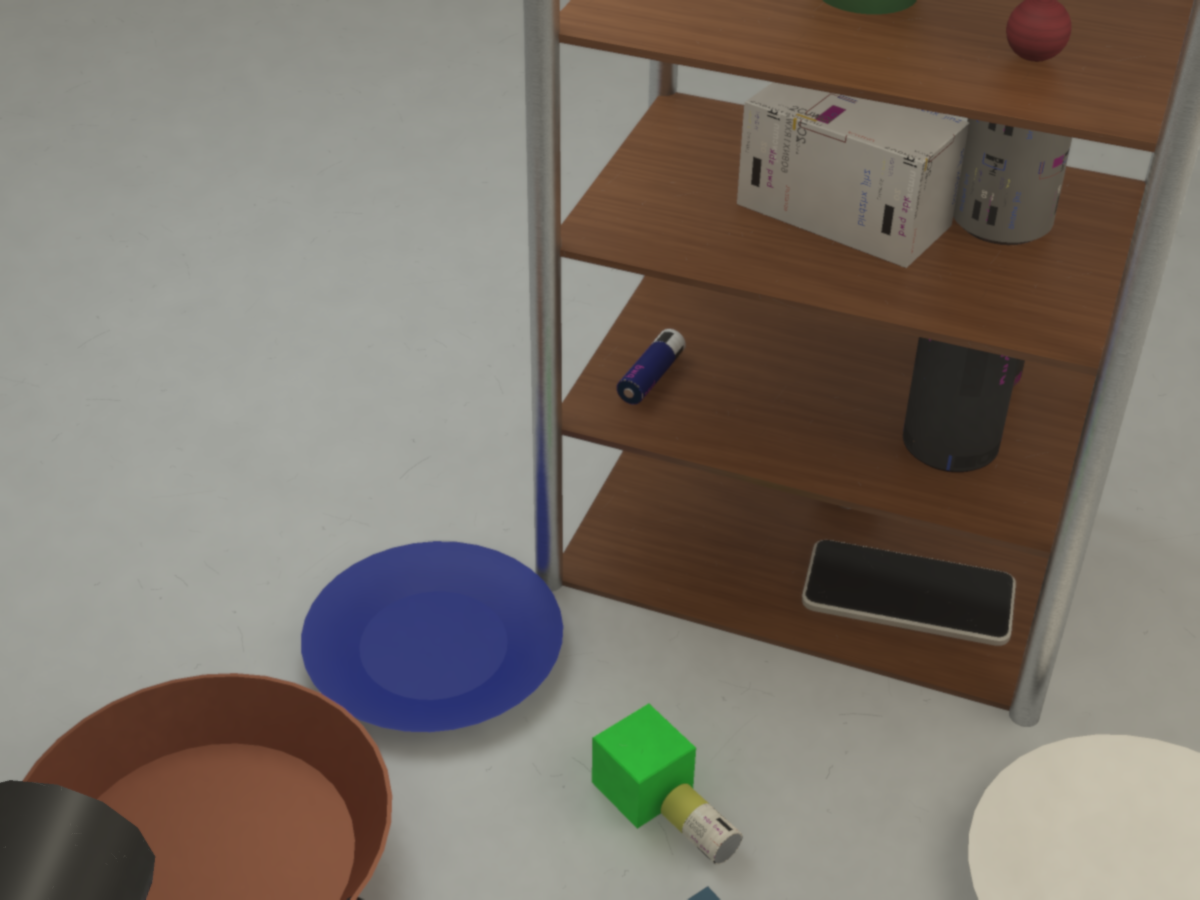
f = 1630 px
Looking at this photo, would you say the ball located at (1038, 29) is nearer to the camera than the phone located at (910, 592)?
A) No B) Yes
B
Looking at this photo, would you say point (1091, 318) is nearer to the camera than point (831, 637)?
A) Yes B) No
A
Looking at this photo, would you say point (953, 36) is nearer to the camera than the plate located at (432, 636)?
A) No B) Yes
B
Looking at this photo, would you say the battery located at (701, 824) is nearer to the camera than point (425, 615)?
A) Yes B) No
A
Looking at this photo, would you say point (1007, 838) is nearer to the camera than point (766, 613)?
A) No B) Yes
B
